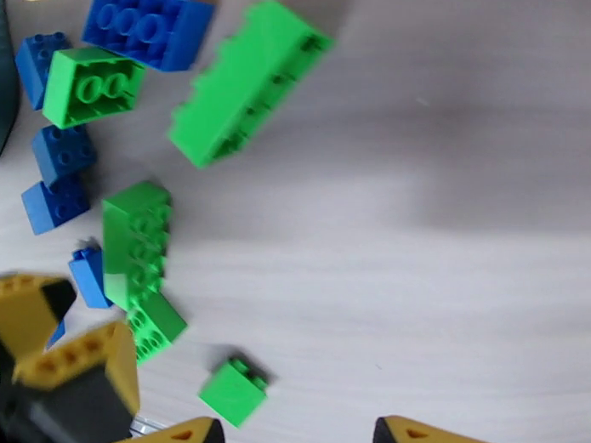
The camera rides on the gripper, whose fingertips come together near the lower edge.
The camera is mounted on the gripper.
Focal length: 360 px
Operator: What is the long green brick near (135, 216)'s position relative to the fingertips, in the tool frame? Use a full sentence.
Robot: In the end effector's own frame, reaching the long green brick near (135, 216) takes a move of 79 mm left, 32 mm up and 84 mm forward.
Operator: aim check on the small green brick near (235, 392), tolerance 50 mm
Robot: no
Operator: With respect to the gripper, is the wide blue brick near (154, 30) located on the left or on the right? Use a full sentence.
Robot: To reach the wide blue brick near (154, 30), the hand has to go left.
Operator: up or down in the cam view to aim at the wide blue brick near (154, 30)
Use a full sentence.
Robot: To point right at the wide blue brick near (154, 30), the image-frame shift for the gripper is up.
Operator: Looking at this photo, what's the depth of the small green brick near (235, 392)? Use a full sentence.
Robot: Seen from the camera, the small green brick near (235, 392) lies at a depth of 192 mm.
